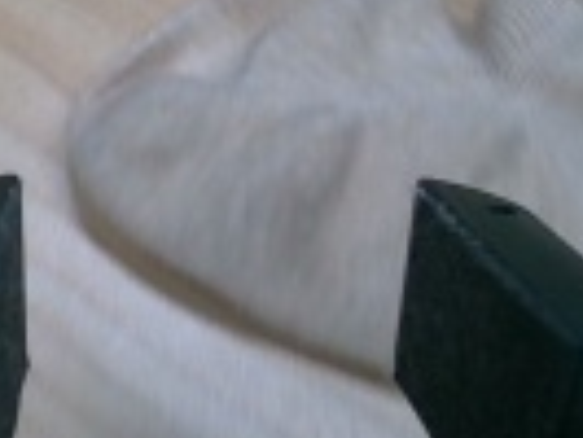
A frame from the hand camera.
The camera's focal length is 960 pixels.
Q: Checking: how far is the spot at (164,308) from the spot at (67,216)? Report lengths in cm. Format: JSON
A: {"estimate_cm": 2.3}
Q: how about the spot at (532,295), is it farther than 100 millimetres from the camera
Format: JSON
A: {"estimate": false}
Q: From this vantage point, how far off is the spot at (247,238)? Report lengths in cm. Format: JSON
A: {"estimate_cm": 15.5}
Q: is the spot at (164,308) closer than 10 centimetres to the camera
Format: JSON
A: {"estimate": false}
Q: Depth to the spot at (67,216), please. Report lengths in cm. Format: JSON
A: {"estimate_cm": 15.3}
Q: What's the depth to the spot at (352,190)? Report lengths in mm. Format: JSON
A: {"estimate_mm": 162}
